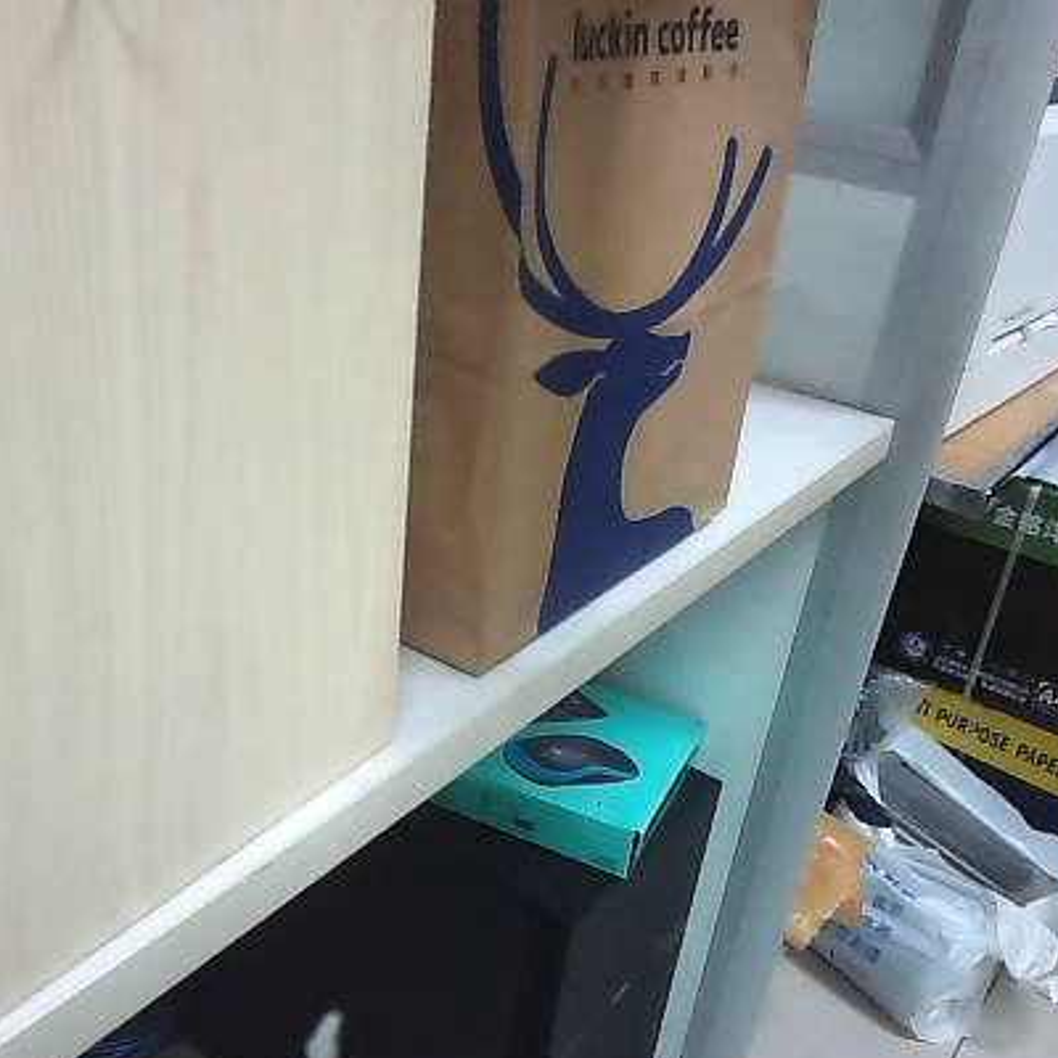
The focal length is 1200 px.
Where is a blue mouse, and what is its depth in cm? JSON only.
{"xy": [546, 757], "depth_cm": 86.4}
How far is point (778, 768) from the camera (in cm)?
90.3
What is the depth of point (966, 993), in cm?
130.0
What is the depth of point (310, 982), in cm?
101.7
